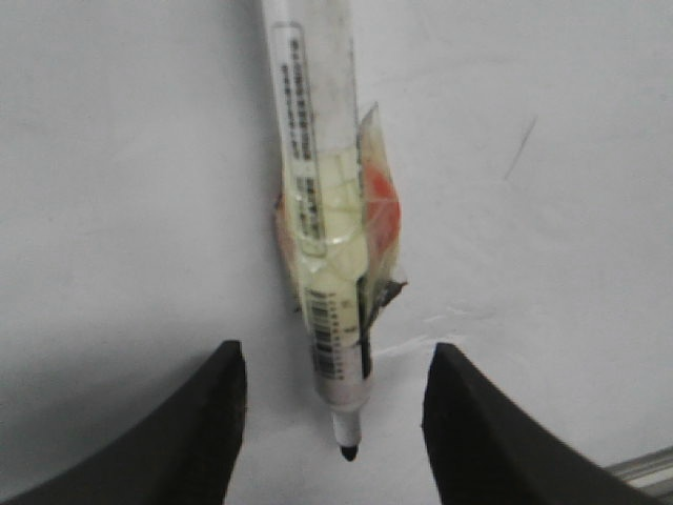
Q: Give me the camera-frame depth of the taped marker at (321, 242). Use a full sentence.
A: In camera coordinates, the taped marker at (321, 242) has a depth of 87 millimetres.
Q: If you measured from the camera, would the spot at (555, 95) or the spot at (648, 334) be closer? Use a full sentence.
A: Of the spot at (648, 334) and the spot at (555, 95), the one nearer the lens is the spot at (555, 95).
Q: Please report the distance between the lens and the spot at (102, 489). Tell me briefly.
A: The spot at (102, 489) sits 62 millimetres from the camera.
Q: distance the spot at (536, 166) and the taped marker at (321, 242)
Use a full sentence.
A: The distance separating the spot at (536, 166) and the taped marker at (321, 242) is roughly 76 millimetres.
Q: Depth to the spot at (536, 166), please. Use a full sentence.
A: From the look of it, the spot at (536, 166) is 136 millimetres from the camera.
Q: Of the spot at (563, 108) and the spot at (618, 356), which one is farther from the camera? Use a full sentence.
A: Of the two, the spot at (618, 356) and the spot at (563, 108), the farther is the spot at (618, 356).
